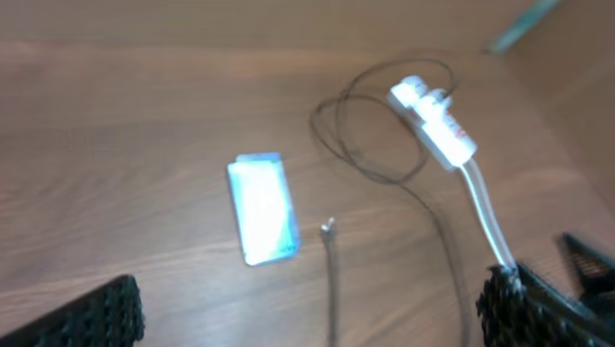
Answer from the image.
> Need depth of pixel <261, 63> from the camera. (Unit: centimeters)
63.8 centimeters
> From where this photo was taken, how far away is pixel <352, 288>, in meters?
0.491 meters
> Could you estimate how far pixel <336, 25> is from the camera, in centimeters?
68.4 centimeters
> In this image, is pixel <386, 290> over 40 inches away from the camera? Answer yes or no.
no
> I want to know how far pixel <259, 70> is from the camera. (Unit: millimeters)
628 millimeters
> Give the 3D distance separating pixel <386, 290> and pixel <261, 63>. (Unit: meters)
0.460 meters
